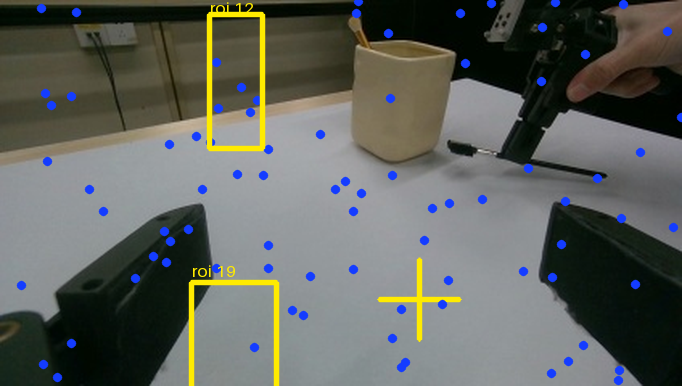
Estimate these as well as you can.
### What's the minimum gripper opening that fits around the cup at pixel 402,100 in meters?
Looks like 0.097 m.

